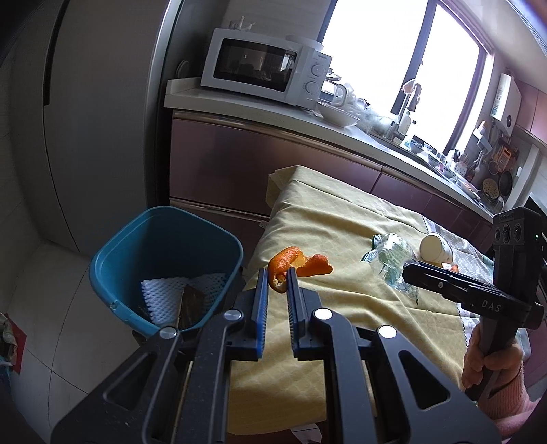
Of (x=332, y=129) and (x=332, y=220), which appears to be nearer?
(x=332, y=220)

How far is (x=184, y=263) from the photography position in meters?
0.380

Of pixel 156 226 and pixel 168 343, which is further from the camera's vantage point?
pixel 156 226

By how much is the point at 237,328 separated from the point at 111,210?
2.563 ft

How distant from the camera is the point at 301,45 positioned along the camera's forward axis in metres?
0.542

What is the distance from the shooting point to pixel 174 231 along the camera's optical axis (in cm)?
34.2

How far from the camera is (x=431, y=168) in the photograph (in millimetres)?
1046

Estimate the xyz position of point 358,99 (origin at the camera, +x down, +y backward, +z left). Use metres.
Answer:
(-0.708, -1.008, -0.479)

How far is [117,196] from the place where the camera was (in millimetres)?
563

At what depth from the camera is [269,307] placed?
0.192 m

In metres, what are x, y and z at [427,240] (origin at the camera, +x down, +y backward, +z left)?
(0.038, -0.338, -0.301)

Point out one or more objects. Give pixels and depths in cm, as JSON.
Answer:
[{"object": "kitchen counter", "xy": [239, 106], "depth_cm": 52.2}, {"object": "white bowl", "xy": [338, 114], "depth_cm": 68.7}, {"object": "white bottle", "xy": [436, 247], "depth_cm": 31.8}, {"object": "white microwave", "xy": [263, 68], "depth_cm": 61.2}, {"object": "blue bin", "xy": [164, 239], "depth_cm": 34.7}]

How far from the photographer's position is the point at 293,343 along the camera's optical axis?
0.069 m

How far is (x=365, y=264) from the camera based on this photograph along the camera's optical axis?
28.0 cm

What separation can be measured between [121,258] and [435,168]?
1603 millimetres

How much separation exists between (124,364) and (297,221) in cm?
28.3

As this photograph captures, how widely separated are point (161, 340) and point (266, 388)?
12.1 cm

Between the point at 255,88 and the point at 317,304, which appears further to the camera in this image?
the point at 255,88
